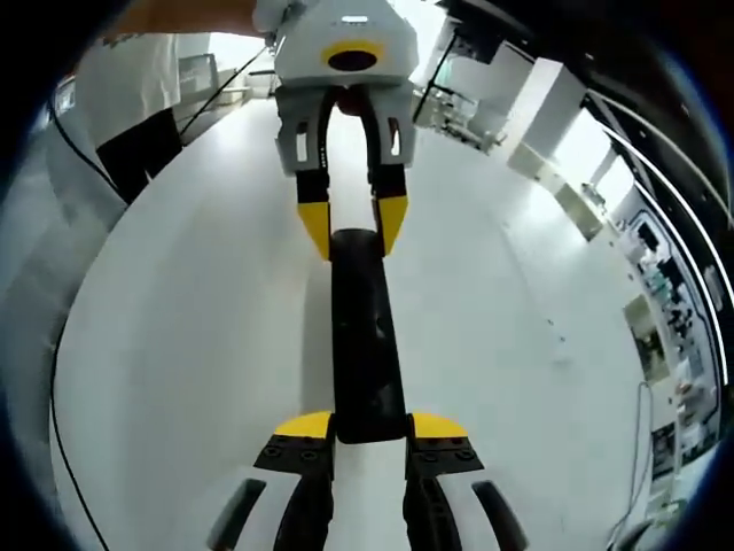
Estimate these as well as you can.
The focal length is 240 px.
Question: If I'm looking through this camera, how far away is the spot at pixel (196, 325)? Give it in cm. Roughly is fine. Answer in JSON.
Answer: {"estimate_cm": 16}

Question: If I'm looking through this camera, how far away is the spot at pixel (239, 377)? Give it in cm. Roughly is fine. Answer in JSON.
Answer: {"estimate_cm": 15}

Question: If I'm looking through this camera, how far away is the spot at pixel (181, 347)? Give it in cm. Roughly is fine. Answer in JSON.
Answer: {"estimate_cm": 14}

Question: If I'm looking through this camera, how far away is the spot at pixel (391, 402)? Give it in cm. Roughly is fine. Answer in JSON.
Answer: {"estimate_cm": 11}

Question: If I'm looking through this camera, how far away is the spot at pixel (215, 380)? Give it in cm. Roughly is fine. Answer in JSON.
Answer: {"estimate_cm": 14}

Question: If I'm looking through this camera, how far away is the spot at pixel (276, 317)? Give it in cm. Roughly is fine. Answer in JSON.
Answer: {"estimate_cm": 18}

